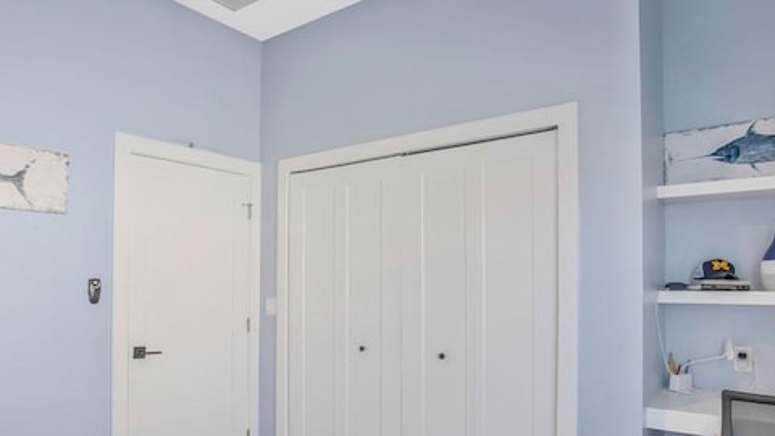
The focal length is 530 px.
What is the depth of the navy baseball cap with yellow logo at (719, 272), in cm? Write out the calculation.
Edges: (688, 284), (750, 284)
Physical size ≈ 29.3 cm
Size in pixels = 750 − 688 = 62 px
Depth = focal length × physical size ÷ size in pixels = 530 × 29.3 ÷ 62 = 250.5 cm
